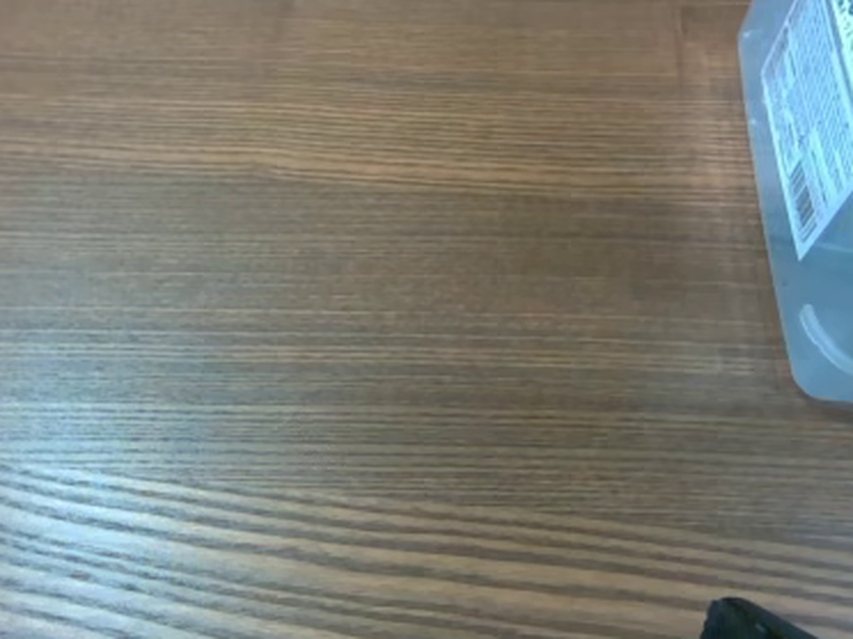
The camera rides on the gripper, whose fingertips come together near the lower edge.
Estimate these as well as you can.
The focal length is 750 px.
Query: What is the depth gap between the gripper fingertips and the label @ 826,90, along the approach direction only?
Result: The approach-axis offset between the TCP and the label @ 826,90 is 15.3 centimetres.
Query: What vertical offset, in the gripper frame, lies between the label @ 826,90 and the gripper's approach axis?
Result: In the gripper's frame, the label @ 826,90 sits relative to its pointing line, up or down, at 5.2 centimetres up.
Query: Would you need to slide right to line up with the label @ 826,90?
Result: yes
